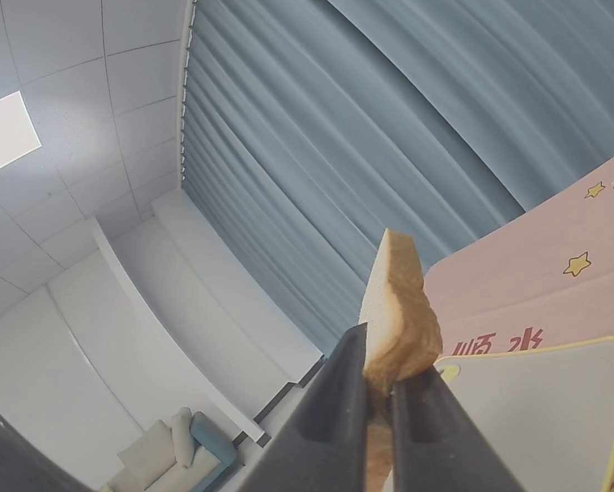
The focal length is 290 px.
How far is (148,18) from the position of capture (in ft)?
4.976

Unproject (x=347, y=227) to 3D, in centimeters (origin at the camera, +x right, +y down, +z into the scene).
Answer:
(23.6, -10.9, 171.4)

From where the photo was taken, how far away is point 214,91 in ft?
6.459

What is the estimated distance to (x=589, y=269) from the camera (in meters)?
0.217

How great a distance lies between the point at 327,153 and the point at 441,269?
1.020m

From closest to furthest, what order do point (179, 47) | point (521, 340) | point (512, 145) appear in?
point (521, 340), point (512, 145), point (179, 47)

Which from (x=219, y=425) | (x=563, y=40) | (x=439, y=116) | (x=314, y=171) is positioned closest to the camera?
(x=563, y=40)

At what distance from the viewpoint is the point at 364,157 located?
1.289 metres

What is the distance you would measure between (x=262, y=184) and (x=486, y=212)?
1.596 meters

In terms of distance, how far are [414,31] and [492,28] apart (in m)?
0.289

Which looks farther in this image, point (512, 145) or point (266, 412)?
point (266, 412)

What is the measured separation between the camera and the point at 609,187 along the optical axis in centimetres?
25.2

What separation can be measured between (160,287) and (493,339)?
12.763ft

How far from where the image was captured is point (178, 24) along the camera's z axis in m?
1.711

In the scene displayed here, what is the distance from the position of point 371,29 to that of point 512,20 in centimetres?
52.5

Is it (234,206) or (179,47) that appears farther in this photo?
(234,206)

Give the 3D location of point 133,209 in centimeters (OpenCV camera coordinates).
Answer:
(-217.2, -36.2, 344.7)

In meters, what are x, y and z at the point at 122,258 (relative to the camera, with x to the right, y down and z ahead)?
(-2.369, 0.237, 3.585)

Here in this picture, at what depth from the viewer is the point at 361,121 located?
3.854 feet

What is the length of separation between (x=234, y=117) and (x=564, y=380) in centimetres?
217.3

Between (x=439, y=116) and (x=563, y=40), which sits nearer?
(x=563, y=40)

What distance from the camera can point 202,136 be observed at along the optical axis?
2503 millimetres

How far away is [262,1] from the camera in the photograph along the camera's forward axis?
3.830ft
